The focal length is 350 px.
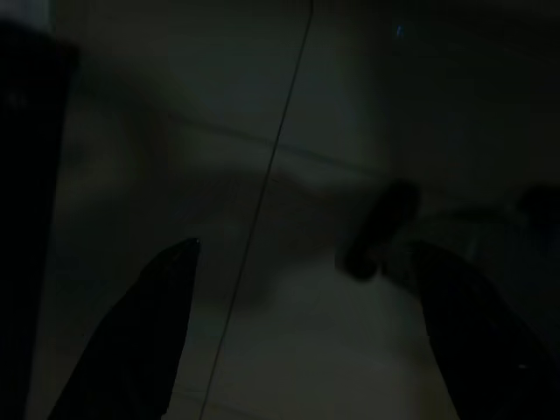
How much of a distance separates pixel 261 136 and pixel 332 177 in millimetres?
139

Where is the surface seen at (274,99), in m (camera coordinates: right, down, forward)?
(-0.009, -0.188, 0.579)

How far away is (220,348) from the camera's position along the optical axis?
658 mm

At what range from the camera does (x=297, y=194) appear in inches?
23.64

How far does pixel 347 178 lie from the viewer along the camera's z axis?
58.7 centimetres

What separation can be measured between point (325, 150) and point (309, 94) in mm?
99

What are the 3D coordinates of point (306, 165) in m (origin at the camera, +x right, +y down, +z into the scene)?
(0.046, -0.078, 0.591)

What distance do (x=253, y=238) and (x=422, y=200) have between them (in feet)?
0.973

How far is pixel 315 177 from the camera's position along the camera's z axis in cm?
59.0

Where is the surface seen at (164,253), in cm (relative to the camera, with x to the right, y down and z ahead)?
(-3.3, 1.2, 9.8)

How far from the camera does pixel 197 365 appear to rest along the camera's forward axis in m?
0.661

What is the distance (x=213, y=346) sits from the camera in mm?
655

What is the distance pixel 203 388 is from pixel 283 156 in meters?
0.475

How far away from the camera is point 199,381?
2.194ft

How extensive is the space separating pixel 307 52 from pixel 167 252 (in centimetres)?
55.6

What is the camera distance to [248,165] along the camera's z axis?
1.962ft

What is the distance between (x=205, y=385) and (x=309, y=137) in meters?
0.513

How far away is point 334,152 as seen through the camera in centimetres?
58.8
